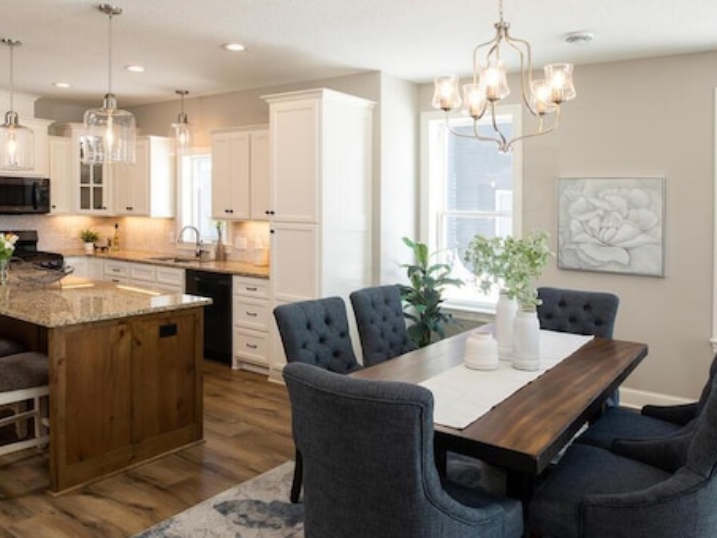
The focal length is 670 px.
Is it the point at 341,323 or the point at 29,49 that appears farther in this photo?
the point at 29,49

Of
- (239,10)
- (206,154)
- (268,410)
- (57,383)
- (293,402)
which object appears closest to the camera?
(293,402)

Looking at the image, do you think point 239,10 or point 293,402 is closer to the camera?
point 293,402

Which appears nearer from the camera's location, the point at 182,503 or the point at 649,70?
the point at 182,503

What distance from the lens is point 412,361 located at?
10.5ft

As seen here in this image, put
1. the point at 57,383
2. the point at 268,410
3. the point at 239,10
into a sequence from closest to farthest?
the point at 57,383, the point at 239,10, the point at 268,410

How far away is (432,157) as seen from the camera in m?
5.93

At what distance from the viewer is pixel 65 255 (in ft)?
23.3

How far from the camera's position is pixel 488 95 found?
115 inches

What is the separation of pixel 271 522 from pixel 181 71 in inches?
157

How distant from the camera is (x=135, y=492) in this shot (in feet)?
10.8

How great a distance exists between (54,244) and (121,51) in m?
3.29

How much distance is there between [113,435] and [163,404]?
0.35 metres

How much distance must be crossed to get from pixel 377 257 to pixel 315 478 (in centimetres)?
377

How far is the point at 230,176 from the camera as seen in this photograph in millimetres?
6353

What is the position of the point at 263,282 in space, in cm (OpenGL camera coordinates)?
(-81, -12, -568)

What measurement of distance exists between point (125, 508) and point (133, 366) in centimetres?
76

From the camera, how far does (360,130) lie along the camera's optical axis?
5477mm

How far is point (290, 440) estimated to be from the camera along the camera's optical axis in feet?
13.6

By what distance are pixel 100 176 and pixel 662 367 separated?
5.89 metres

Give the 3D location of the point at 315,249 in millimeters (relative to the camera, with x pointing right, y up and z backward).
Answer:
(-334, 152, -5204)

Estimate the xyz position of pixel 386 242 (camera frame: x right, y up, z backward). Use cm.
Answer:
(24, 22, -569)

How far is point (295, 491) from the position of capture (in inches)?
128
